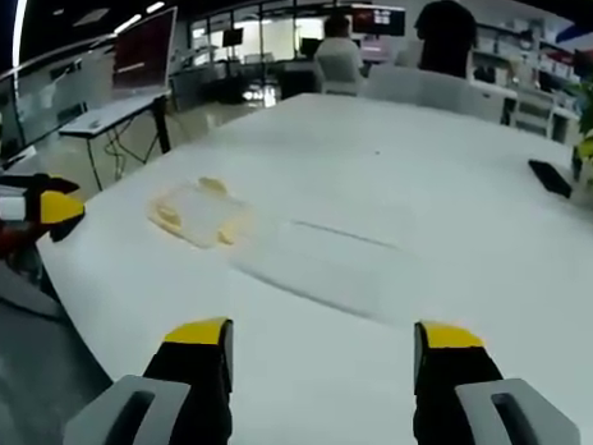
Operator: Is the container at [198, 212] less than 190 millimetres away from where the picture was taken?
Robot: no
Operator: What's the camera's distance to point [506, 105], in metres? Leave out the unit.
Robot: 2.011
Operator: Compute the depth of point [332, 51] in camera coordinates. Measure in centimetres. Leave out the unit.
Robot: 202.8
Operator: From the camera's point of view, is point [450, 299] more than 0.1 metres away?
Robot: yes
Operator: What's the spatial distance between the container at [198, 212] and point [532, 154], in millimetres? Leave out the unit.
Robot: 879
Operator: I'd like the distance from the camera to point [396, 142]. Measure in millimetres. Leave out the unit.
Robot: 604
